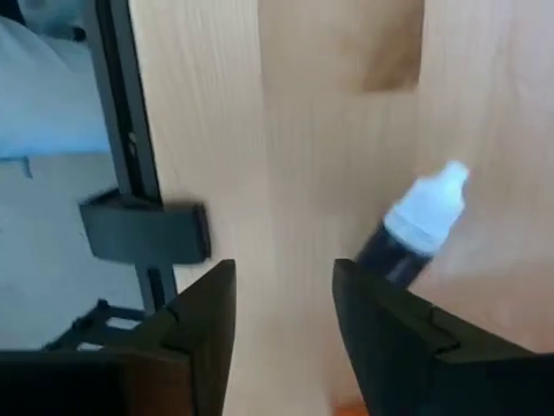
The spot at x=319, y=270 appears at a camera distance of 14cm.
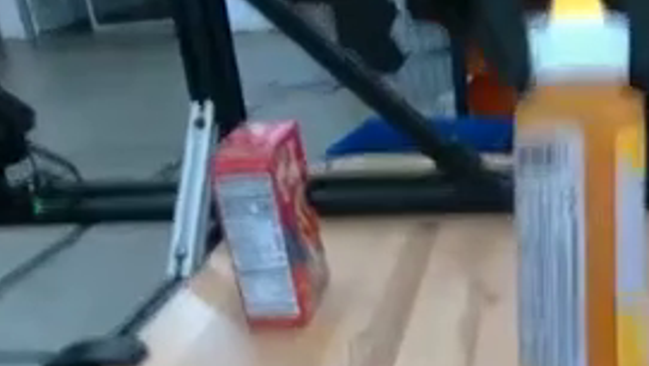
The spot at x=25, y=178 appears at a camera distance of 80cm.
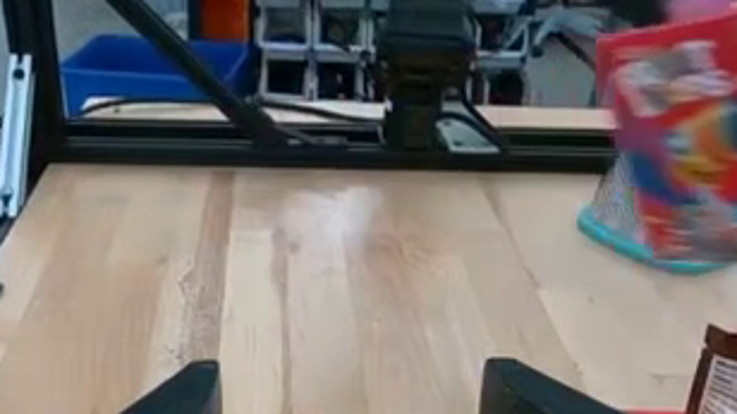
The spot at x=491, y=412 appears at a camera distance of 10cm.
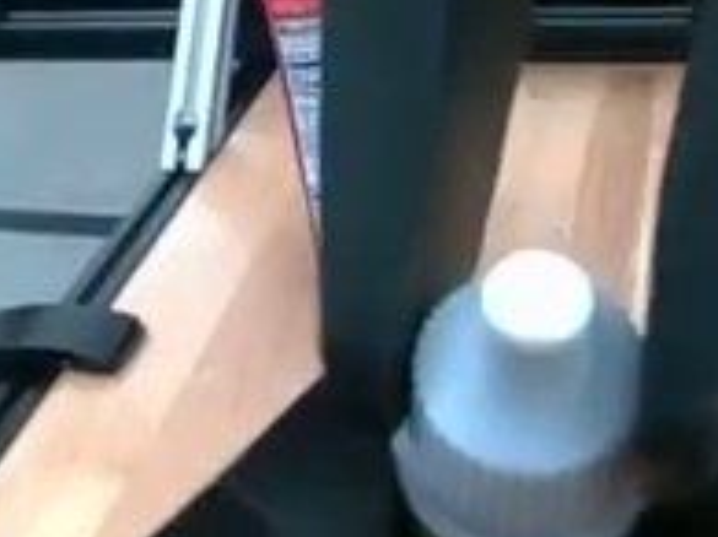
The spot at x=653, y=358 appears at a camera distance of 7cm.
